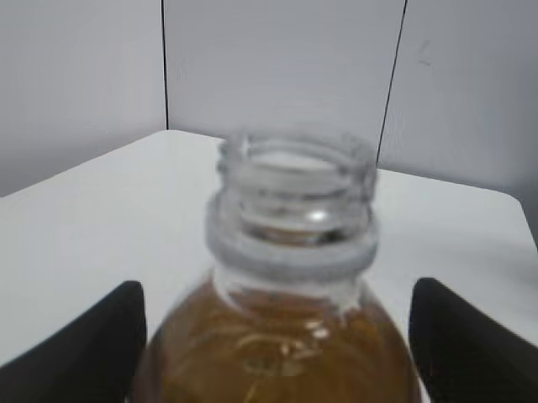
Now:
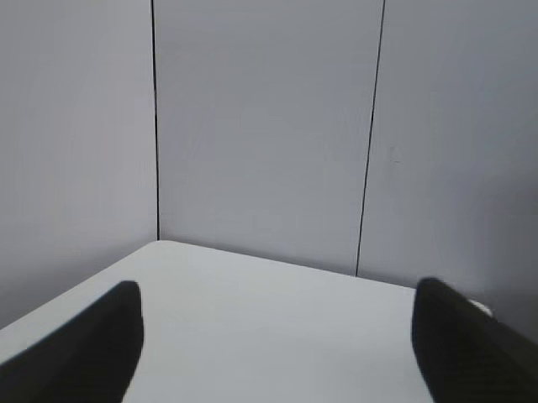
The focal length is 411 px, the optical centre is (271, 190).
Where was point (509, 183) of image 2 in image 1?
out of view
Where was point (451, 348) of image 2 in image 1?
on the gripper
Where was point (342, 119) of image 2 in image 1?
out of view
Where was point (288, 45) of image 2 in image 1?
out of view
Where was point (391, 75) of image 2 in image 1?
out of view
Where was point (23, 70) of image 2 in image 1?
out of view
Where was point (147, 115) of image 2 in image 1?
out of view
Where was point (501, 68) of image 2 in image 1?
out of view
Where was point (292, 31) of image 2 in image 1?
out of view
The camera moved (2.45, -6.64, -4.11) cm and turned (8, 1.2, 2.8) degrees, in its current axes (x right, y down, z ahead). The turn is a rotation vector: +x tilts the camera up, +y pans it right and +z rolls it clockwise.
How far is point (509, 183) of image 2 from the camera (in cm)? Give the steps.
In image 1: out of view, so can't triangulate
Depth by eye ≈ 50.9 cm
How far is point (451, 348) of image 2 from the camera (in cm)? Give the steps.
In image 1: it moves with the camera, so can't triangulate
Depth by eye ≈ 8.9 cm
